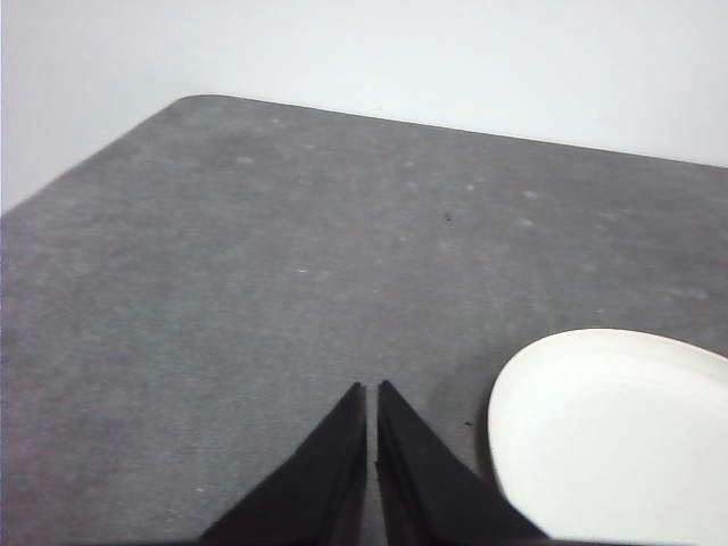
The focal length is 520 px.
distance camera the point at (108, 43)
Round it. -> 26 inches.
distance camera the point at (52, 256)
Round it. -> 14 inches.
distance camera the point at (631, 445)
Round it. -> 11 inches.
